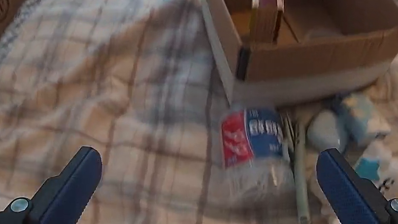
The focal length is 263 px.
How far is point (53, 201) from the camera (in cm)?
6.4
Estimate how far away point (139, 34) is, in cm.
32.2
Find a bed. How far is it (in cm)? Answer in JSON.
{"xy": [142, 81], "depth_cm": 29.4}
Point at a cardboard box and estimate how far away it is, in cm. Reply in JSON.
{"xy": [303, 56], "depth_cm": 21.1}
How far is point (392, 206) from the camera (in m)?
0.060
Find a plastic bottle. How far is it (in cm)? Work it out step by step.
Pixel: (252, 141)
Opposite edges: (223, 161), (287, 152)
Span in the image = √((287 - 223)² + (161 - 152)²) = 65 px
Real span ≈ 5.5 cm
Depth = focal length · real span / span in the image = 263 · 5.5 / 65 = 22.3 cm
